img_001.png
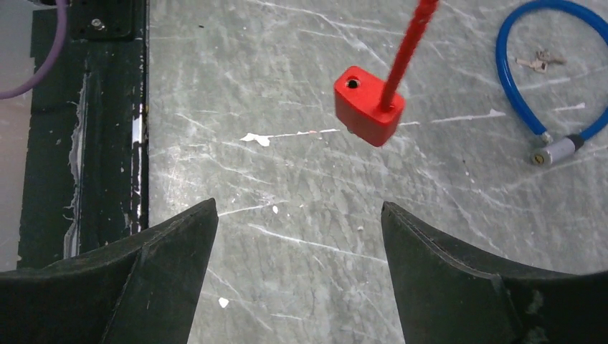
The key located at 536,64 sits 40.9cm from the camera.
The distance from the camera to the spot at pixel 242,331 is 30.7cm.
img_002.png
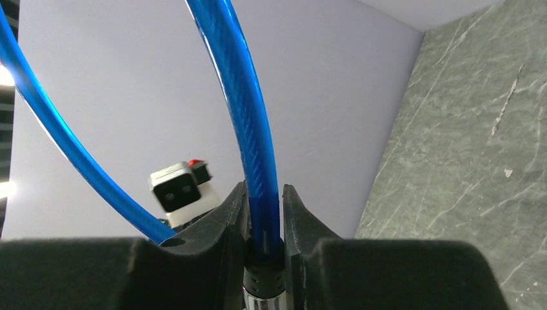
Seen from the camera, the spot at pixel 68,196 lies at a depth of 65.1cm.
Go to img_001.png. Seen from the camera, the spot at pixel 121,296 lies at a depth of 7.5cm.
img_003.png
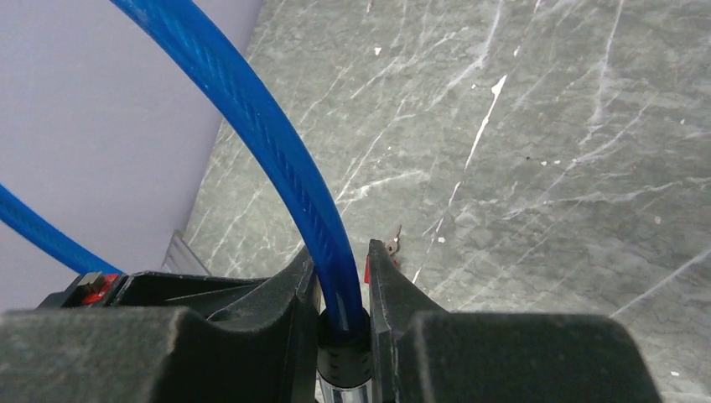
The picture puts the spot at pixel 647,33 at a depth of 29.1cm.
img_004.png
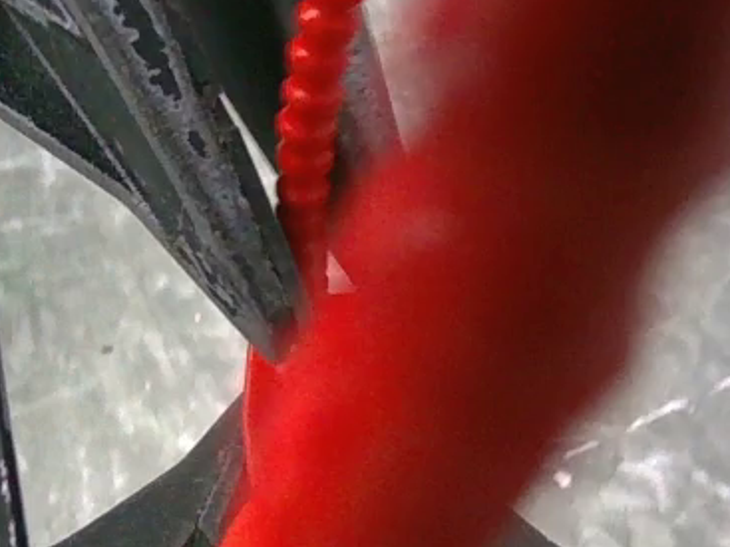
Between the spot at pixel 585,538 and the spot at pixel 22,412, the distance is 30.4cm.
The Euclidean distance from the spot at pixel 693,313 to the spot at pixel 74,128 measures 33.9cm.
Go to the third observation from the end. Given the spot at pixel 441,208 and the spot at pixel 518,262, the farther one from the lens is the spot at pixel 441,208.
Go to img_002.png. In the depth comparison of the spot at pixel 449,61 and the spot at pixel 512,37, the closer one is the spot at pixel 512,37.
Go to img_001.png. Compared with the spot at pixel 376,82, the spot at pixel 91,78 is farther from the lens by 21.4cm.
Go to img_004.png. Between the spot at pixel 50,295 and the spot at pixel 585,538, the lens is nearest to the spot at pixel 585,538.
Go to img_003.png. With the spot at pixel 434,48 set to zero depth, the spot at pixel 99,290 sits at -25.6cm.
